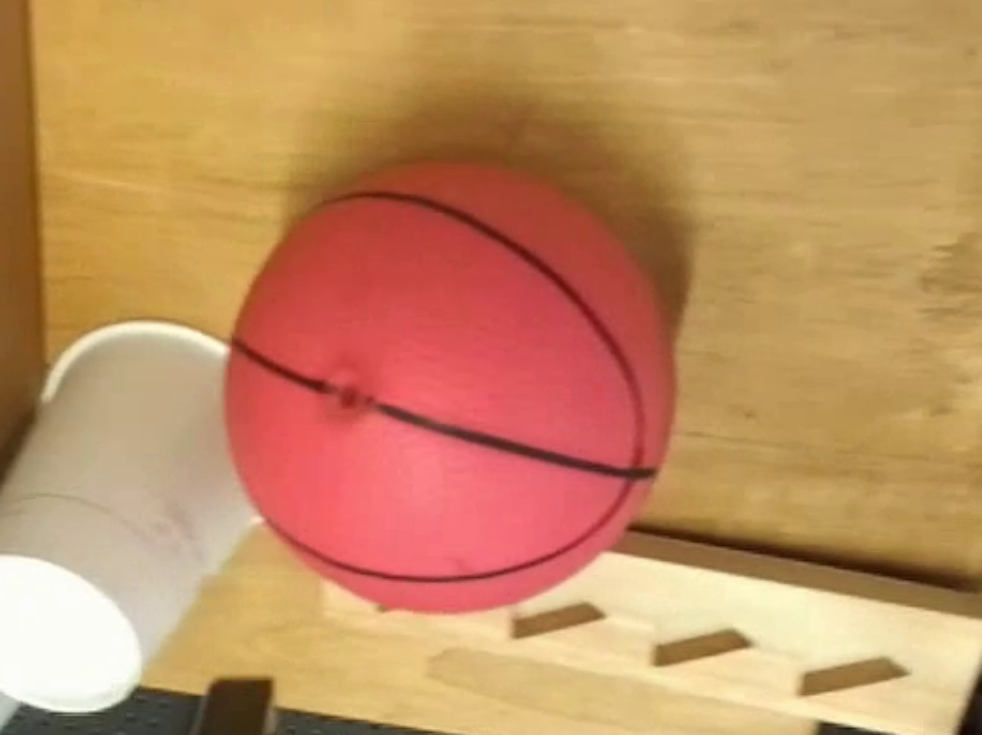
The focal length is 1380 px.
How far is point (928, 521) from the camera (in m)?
0.431
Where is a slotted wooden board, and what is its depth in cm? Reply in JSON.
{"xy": [758, 634], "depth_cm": 44.6}
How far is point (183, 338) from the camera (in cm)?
44.9
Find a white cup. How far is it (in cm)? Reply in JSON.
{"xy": [98, 513], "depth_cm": 39.5}
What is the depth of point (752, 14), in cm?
35.1
